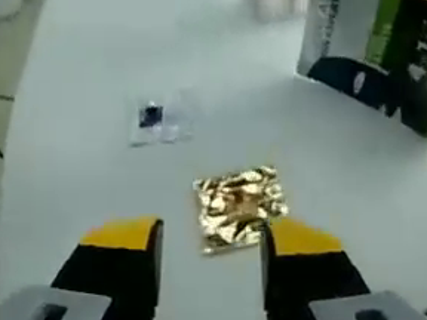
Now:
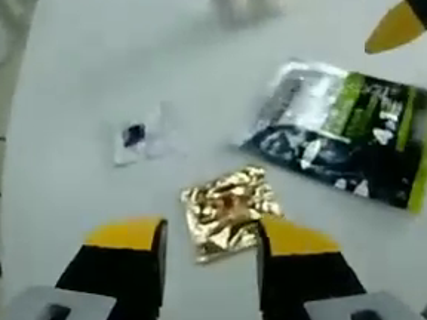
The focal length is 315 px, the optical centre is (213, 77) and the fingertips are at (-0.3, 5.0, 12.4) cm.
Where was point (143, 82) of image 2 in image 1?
[162, 63]
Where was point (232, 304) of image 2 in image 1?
[235, 300]
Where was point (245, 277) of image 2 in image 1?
[249, 274]
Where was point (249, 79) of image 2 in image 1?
[272, 76]
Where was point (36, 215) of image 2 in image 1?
[40, 186]
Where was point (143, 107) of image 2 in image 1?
[161, 88]
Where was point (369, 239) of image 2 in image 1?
[370, 243]
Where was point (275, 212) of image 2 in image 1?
[282, 213]
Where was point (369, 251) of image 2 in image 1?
[366, 257]
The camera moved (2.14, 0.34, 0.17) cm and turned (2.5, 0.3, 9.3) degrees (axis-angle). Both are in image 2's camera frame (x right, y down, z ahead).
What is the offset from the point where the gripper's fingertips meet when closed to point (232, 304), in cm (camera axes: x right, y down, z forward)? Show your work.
Same point in image 1: (235, 300)
Lens distortion: too large to triangulate
Estimated depth ≈ 15.5 cm
Right of the camera ≈ 1.1 cm
Down from the camera ≈ 13.8 cm
From the fingertips = (right, down, depth) − fingertips = (1.1, 13.8, 15.5) − (-0.3, 5.0, 12.4) = (1.4, 8.8, 3.1) cm
Would the fingertips close on that exact spot? no
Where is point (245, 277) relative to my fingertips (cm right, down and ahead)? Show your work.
Same point in image 1: (249, 274)
Lens distortion: too large to triangulate
Estimated depth ≈ 16.7 cm
Right of the camera ≈ 2.0 cm
Down from the camera ≈ 12.5 cm
From the fingertips = (right, down, depth) − fingertips = (2.0, 12.5, 16.7) − (-0.3, 5.0, 12.4) = (2.3, 7.5, 4.3) cm
Would the fingertips close on that exact spot? no
